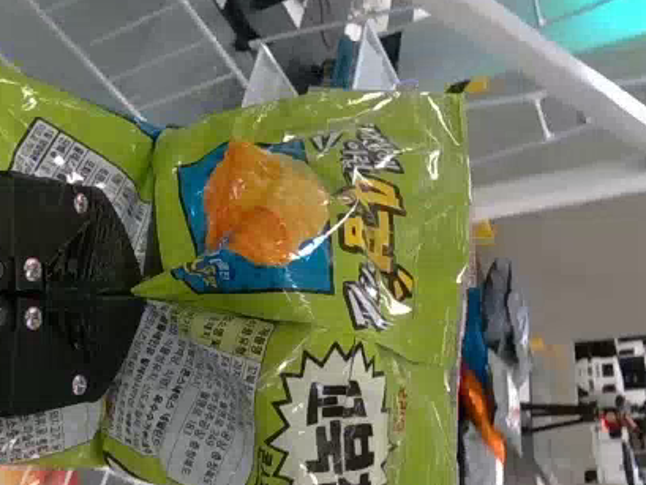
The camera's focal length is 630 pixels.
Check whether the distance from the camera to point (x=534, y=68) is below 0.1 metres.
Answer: no
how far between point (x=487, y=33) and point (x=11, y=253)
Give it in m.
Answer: 0.234
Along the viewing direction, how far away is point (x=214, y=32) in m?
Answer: 2.179
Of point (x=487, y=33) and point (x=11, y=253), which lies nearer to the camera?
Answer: point (x=11, y=253)
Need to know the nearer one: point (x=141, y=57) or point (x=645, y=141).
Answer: point (x=645, y=141)
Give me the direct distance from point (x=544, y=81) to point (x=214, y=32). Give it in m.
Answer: 2.035
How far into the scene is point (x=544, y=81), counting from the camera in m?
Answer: 0.303
